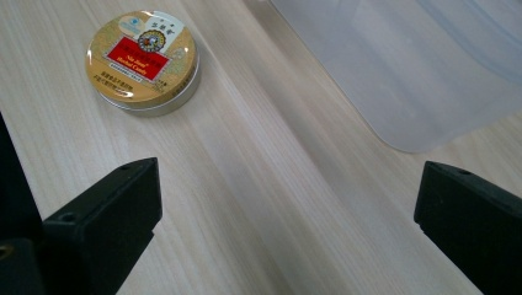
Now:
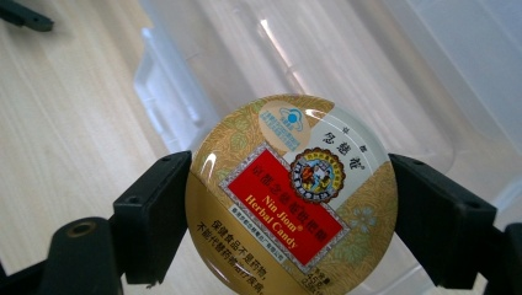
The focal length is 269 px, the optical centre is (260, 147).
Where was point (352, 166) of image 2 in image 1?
moved
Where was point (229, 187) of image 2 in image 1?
moved
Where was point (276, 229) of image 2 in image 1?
moved
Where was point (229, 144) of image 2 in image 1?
moved
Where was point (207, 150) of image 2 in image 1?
moved
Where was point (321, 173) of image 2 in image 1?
moved
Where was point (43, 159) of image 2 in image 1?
[77, 50]
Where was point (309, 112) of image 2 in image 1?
moved
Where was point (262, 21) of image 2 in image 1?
out of view
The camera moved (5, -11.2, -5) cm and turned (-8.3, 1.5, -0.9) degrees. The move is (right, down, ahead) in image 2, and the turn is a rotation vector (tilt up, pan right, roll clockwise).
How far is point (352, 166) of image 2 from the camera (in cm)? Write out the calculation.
Match in image 1: it moved, so can't triangulate
Estimated depth ≈ 7.6 cm
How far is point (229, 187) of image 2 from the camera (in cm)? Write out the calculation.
Match in image 1: it moved, so can't triangulate
Estimated depth ≈ 7.5 cm
